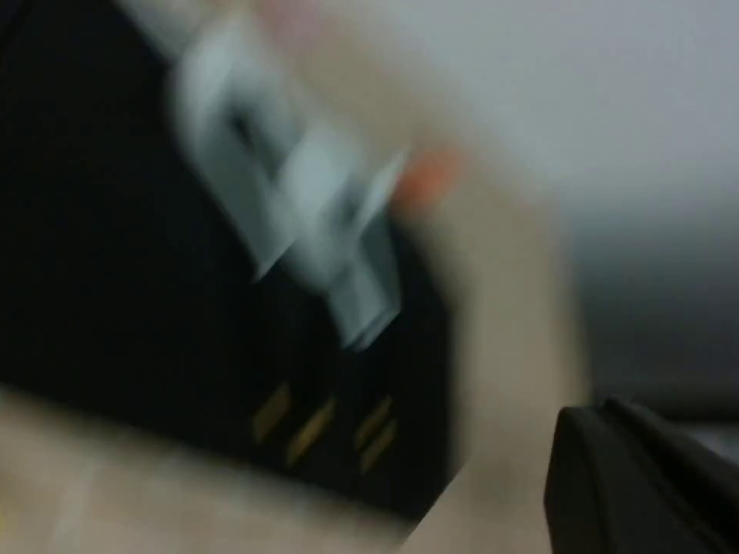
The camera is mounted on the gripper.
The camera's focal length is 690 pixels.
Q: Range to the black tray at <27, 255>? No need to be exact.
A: Looks like 300 mm.
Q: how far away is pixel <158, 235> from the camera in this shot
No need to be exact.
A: That's 359 mm.
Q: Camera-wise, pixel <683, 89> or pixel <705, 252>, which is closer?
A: Pretty sure it's pixel <683, 89>.
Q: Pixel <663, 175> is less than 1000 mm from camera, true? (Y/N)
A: Y
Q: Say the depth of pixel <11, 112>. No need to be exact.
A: Roughly 303 mm from the viewpoint.
